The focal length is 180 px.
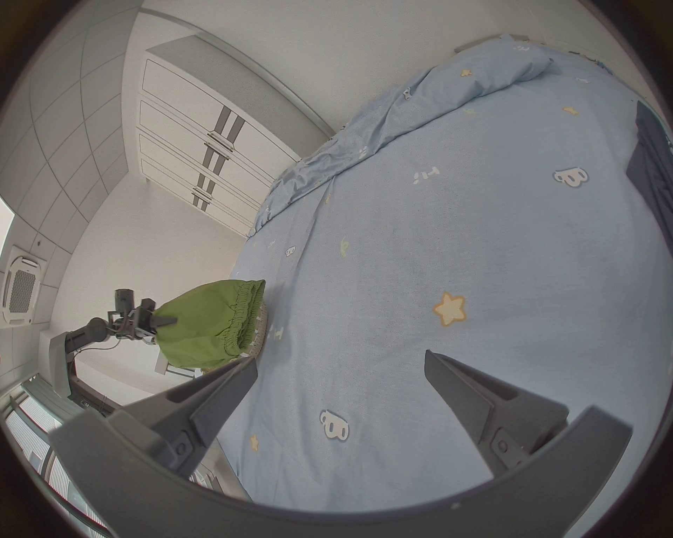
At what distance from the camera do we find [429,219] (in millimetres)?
239

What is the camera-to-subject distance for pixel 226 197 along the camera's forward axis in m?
1.638

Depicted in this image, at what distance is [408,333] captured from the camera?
0.190m

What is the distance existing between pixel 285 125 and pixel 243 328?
138.9 cm

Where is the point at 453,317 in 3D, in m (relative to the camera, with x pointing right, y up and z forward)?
(0.121, -0.048, 0.164)

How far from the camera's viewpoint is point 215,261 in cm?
234.7

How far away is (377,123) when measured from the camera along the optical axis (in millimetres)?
440

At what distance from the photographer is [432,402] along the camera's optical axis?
0.449ft

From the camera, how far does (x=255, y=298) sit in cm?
39.3

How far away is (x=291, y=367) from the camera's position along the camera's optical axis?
0.294 metres

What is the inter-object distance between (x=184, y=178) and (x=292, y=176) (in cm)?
158.4

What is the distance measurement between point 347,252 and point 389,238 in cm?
8.7

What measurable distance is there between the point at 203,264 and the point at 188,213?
759mm

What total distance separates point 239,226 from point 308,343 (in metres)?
2.274

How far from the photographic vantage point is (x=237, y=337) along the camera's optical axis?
32.4 centimetres

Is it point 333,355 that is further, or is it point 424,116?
point 424,116

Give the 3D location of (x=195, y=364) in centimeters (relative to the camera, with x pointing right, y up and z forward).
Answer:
(-31.2, -20.8, 31.4)

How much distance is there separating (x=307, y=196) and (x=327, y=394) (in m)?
0.660

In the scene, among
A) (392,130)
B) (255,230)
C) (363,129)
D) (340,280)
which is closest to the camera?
(340,280)

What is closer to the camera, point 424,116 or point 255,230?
point 424,116

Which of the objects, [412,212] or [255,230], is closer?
[412,212]

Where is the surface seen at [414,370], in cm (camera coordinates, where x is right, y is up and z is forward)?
(8.3, -10.4, 16.5)

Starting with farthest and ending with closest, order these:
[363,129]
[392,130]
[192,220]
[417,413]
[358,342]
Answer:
[192,220], [363,129], [392,130], [358,342], [417,413]
